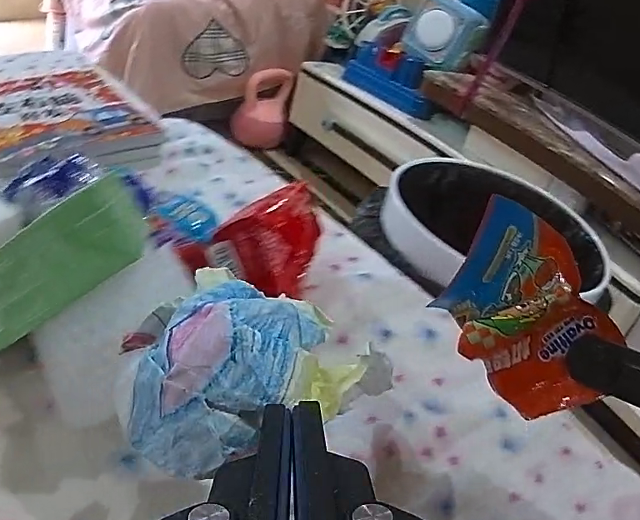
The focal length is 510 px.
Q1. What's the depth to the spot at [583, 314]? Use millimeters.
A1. 164 millimeters

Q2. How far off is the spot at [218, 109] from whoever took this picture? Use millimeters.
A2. 1587 millimeters

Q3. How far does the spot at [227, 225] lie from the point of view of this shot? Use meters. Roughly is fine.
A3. 0.28 meters

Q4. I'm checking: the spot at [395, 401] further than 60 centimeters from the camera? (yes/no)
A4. no

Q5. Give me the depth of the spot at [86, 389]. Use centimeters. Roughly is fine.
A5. 19 centimeters

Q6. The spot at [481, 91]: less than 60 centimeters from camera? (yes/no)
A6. no

